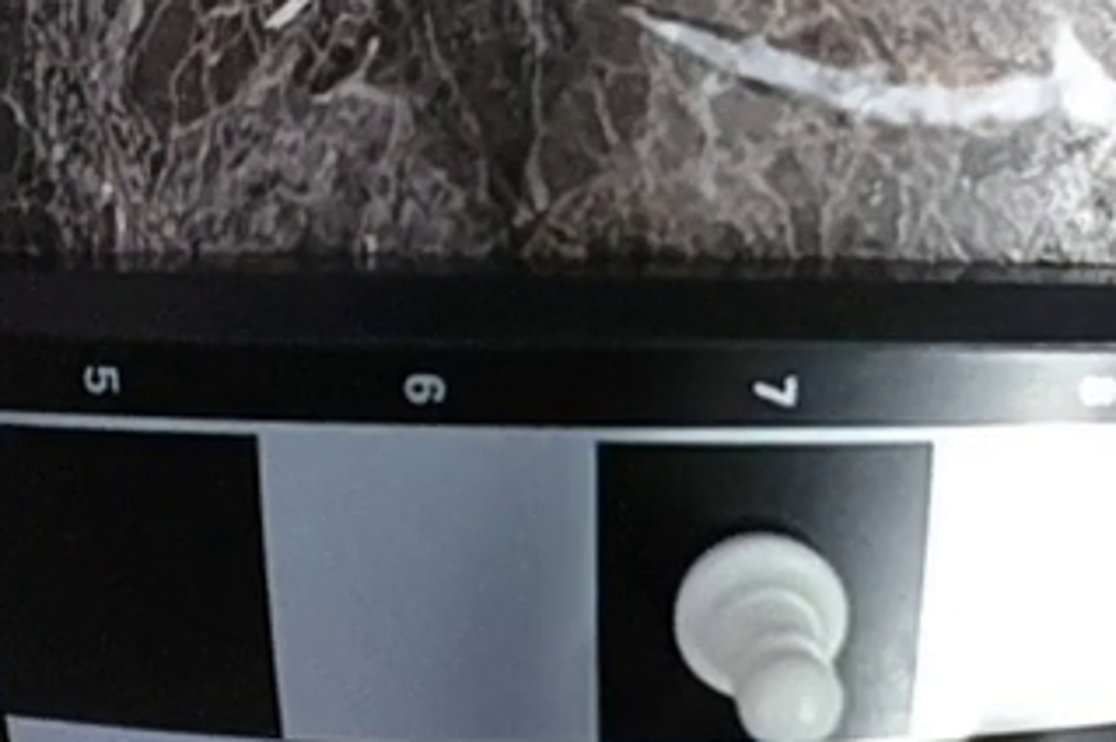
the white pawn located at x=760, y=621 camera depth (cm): 10.7
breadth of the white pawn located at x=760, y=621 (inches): 0.6
